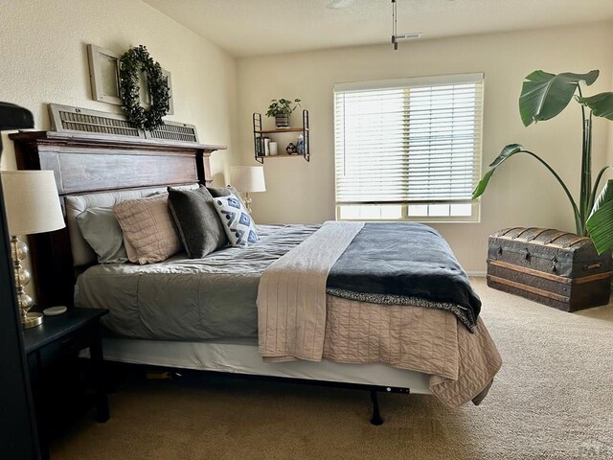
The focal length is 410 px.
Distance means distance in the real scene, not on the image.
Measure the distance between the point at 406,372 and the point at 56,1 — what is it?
2802 millimetres

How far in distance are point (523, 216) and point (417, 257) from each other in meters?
2.67

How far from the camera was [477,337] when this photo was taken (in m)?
1.81

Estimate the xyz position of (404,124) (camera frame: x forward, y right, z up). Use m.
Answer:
(4.36, 1.05, 1.14)

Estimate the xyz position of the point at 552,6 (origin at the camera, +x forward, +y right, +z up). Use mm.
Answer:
(3383, 2050, 1866)

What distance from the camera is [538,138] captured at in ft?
13.5

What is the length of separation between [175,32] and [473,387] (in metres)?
3.53

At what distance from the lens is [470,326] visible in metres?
1.76

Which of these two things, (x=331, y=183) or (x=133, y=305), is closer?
(x=133, y=305)

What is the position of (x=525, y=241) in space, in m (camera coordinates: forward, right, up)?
(3.68, 1.98, -0.11)

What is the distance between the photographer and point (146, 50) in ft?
10.2

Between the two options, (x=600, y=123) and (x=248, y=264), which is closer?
(x=248, y=264)

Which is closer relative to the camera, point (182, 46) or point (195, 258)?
point (195, 258)

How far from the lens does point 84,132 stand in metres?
2.46

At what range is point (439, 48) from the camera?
13.7 feet

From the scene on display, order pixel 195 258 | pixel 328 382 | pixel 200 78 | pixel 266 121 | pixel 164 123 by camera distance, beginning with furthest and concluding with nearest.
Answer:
pixel 266 121 → pixel 200 78 → pixel 164 123 → pixel 195 258 → pixel 328 382

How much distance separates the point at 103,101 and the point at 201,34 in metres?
1.60

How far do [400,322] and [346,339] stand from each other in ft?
0.87

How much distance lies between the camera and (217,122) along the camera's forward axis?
4.33 metres

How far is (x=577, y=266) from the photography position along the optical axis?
3.31 meters

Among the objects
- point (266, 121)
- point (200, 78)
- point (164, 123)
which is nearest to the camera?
point (164, 123)

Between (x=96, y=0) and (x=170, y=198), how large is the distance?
1.43 m

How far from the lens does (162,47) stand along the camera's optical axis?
3.38m
